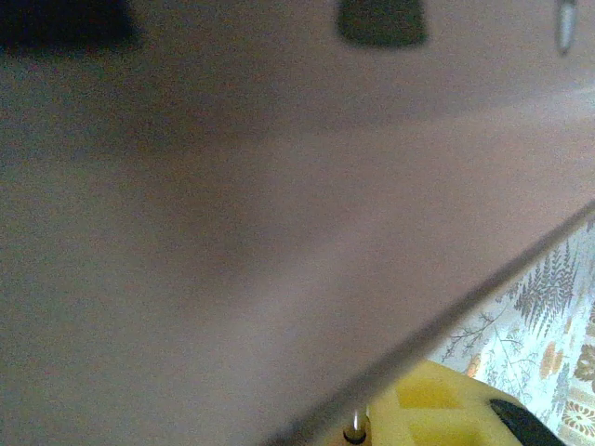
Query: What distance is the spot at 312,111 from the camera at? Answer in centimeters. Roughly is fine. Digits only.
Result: 12
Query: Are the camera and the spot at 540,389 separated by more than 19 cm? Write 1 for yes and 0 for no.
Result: 1
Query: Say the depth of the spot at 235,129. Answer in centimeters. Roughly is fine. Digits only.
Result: 10
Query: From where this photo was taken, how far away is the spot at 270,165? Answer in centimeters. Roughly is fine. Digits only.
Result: 11
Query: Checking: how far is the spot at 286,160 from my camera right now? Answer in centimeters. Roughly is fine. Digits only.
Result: 12
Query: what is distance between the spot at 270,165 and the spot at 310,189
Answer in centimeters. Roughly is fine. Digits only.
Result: 2
